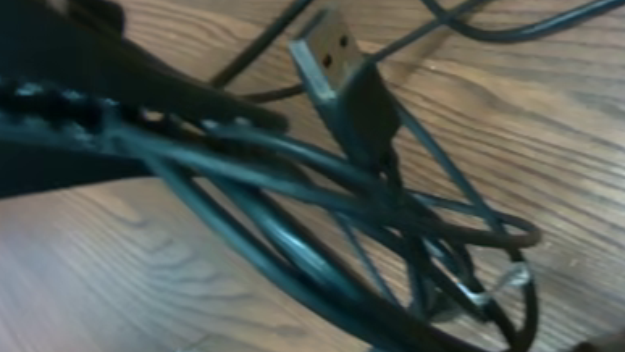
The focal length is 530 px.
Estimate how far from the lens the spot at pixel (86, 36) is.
Around 10.8 cm.

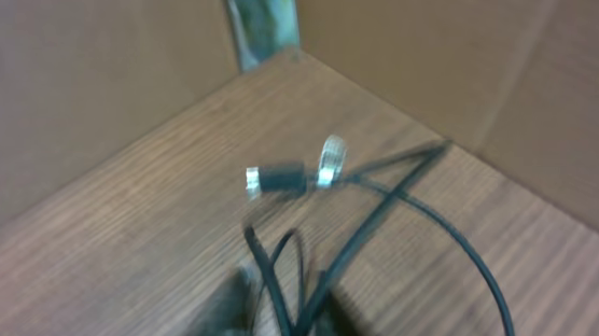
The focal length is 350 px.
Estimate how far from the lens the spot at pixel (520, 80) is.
Around 21.4 cm.

